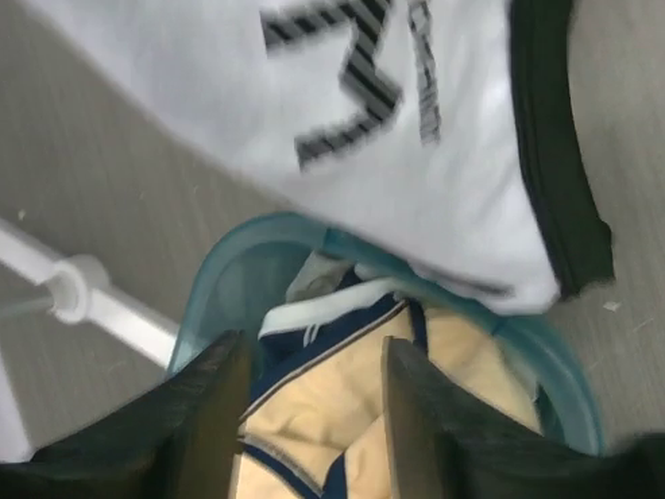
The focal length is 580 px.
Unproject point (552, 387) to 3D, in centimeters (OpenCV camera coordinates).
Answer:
(10.2, 6.4, 26.9)

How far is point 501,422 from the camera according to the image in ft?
0.29

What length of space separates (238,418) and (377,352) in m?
0.22

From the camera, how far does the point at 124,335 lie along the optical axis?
489 millimetres

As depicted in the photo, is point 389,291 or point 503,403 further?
point 389,291

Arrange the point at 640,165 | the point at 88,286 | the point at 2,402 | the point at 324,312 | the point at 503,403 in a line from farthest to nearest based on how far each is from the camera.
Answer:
the point at 2,402 > the point at 88,286 > the point at 324,312 > the point at 640,165 > the point at 503,403

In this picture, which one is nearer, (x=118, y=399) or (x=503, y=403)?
(x=503, y=403)

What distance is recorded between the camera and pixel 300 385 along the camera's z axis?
35.2 centimetres

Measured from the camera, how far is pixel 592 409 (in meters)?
0.26

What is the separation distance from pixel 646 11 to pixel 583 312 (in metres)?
0.16

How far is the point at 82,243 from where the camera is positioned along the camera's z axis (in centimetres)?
52.6

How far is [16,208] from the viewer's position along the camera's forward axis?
563 mm

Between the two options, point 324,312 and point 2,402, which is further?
point 2,402

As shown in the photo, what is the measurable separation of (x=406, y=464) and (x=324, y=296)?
27.7 centimetres

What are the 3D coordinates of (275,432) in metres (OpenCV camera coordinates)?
(-0.035, 0.112, 0.352)

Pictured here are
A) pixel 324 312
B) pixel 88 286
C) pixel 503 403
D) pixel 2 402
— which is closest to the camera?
pixel 503 403

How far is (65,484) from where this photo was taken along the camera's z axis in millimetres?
43

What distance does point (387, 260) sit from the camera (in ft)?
1.00

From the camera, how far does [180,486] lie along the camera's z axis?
0.253 feet

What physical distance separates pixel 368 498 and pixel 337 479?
20 mm

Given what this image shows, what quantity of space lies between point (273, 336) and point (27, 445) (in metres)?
0.41

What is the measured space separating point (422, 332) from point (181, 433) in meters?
0.25

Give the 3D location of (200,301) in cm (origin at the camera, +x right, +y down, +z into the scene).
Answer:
(-8.3, 3.3, 36.2)
